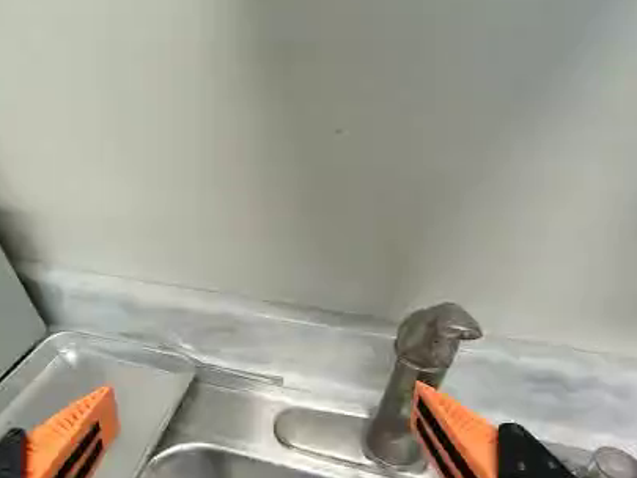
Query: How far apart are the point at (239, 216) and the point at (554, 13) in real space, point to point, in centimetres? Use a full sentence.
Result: The distance separating the point at (239, 216) and the point at (554, 13) is roughly 29.2 centimetres.
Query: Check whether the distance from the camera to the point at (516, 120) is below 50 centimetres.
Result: yes
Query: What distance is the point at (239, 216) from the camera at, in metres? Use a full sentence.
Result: The depth of the point at (239, 216) is 0.413 metres.
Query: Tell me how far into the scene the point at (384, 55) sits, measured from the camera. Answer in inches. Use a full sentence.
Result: The camera sees the point at (384, 55) at a depth of 12.8 inches.
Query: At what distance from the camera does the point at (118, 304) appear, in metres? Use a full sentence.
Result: The point at (118, 304) sits 0.479 metres from the camera.
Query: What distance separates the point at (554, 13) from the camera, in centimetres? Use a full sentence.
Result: Seen from the camera, the point at (554, 13) lies at a depth of 30.1 centimetres.
